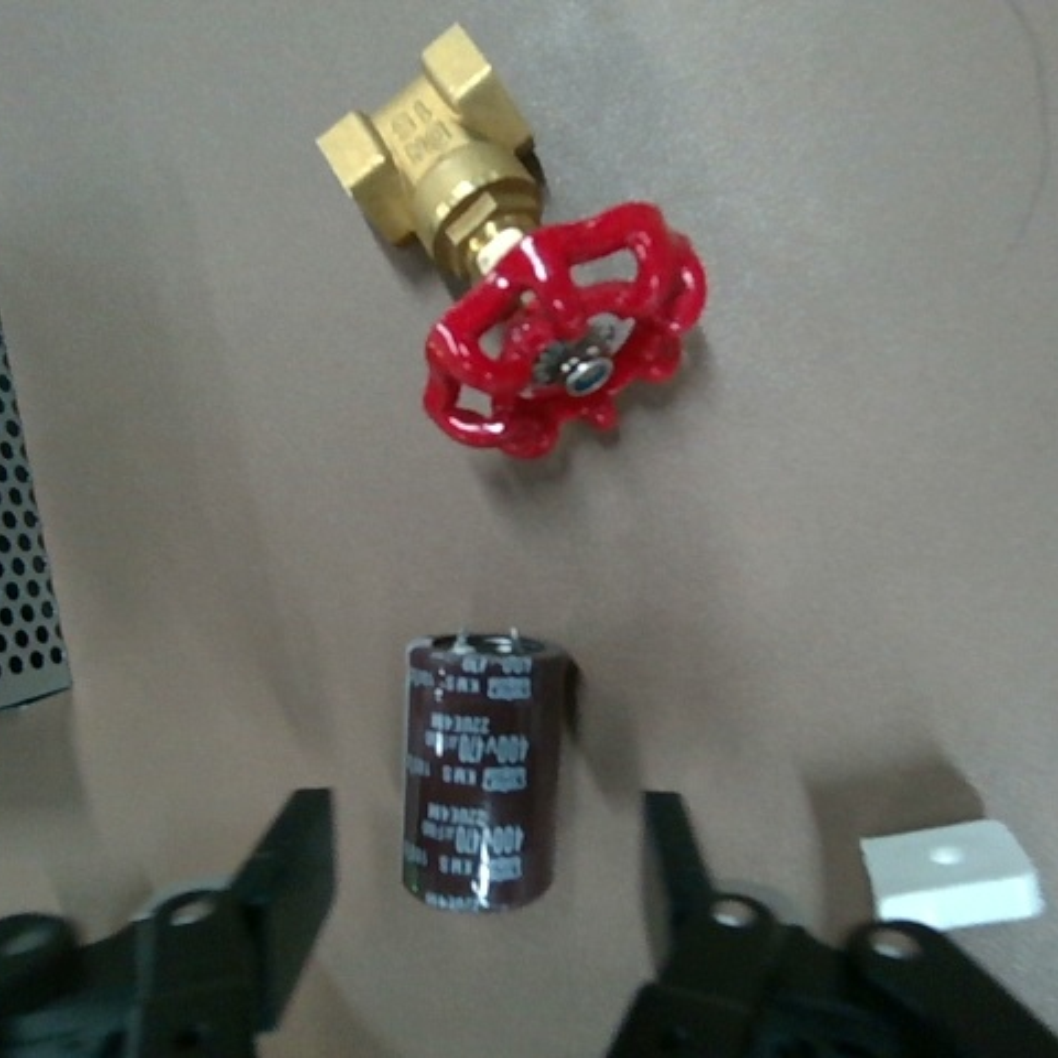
### Planning a pinch grasp on the white block: how wide is it? [mm]
26 mm

### I'm wondering how far the red-handled brass valve at (567, 353) is from the dark maroon capacitor at (483, 774). [mm]
74 mm

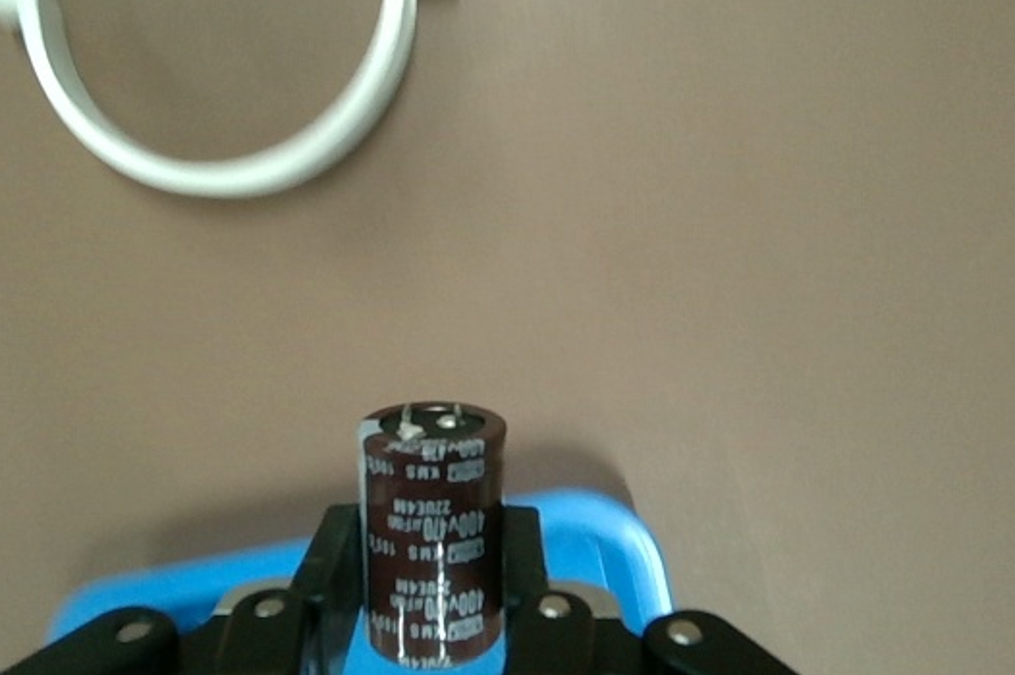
### Planning a pinch grasp on the dark brown cylindrical electrolytic capacitor: how wide is it? [mm]
26 mm

